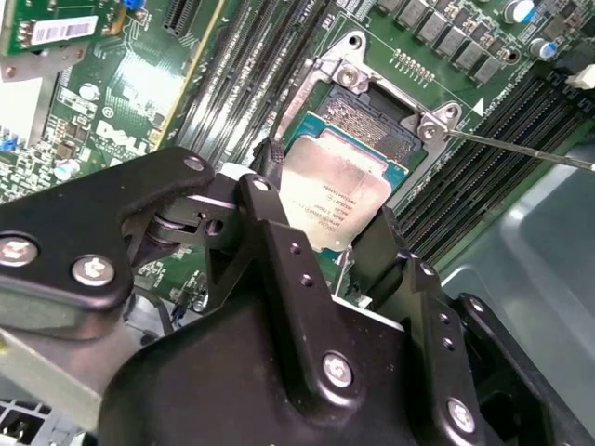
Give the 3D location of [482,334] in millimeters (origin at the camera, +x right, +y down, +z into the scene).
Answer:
(55, 34, 107)

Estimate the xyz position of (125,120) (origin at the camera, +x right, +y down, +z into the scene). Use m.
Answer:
(-0.084, -0.049, 0.179)

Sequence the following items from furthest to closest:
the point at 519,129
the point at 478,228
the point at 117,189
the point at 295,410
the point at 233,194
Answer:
the point at 478,228, the point at 519,129, the point at 233,194, the point at 117,189, the point at 295,410

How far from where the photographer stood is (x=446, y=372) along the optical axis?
0.078m

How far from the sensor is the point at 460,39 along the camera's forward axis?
15.1cm

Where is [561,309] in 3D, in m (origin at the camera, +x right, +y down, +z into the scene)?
(0.109, 0.037, 0.150)

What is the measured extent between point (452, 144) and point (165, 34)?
0.468ft

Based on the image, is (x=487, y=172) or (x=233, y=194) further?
(x=487, y=172)

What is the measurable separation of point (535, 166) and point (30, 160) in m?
0.260

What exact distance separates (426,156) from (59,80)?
17.9cm

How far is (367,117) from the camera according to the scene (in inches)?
6.79

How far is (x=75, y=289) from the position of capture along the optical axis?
58 millimetres

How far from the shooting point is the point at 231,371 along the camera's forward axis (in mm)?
62

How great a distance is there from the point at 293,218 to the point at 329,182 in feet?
0.072

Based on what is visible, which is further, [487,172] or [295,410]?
[487,172]

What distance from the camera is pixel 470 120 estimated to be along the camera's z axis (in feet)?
0.573

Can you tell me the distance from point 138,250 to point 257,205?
34mm

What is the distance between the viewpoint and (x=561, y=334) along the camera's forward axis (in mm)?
145

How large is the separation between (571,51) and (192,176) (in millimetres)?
161

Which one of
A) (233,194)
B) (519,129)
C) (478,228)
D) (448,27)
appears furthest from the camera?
(478,228)

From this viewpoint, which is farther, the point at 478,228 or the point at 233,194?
the point at 478,228

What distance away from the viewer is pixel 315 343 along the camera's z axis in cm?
6.6

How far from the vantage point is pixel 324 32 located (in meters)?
0.156
